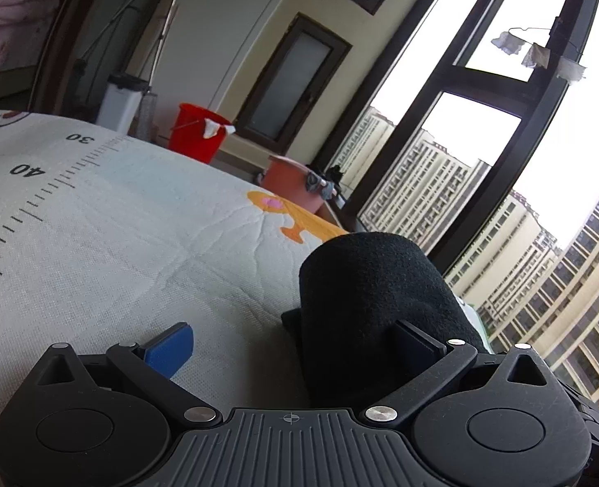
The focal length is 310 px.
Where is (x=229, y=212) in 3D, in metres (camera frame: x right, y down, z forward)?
(-0.072, -0.033, 0.311)

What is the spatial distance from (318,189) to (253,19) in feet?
4.04

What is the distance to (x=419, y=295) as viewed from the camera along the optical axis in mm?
150

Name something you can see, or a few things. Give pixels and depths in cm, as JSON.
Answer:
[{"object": "dark cloth", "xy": [375, 308], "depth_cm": 14.0}]

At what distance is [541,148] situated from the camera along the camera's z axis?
2.684ft

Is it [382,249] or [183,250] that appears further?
[183,250]

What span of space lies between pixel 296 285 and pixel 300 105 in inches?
79.43

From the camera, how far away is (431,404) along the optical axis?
0.06m

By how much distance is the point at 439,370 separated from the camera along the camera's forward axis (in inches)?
3.09

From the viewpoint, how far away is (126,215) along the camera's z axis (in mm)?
209

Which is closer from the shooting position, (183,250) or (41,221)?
(41,221)

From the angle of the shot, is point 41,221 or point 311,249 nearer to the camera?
point 41,221

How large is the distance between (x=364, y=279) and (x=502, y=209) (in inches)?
41.72

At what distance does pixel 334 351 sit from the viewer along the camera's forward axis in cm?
13.4

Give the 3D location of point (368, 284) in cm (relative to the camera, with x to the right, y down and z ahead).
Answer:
(3.4, 2.0, 14.9)

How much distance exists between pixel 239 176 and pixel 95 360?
197.4 centimetres

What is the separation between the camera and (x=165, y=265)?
0.19 metres

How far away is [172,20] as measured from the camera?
1.41 meters
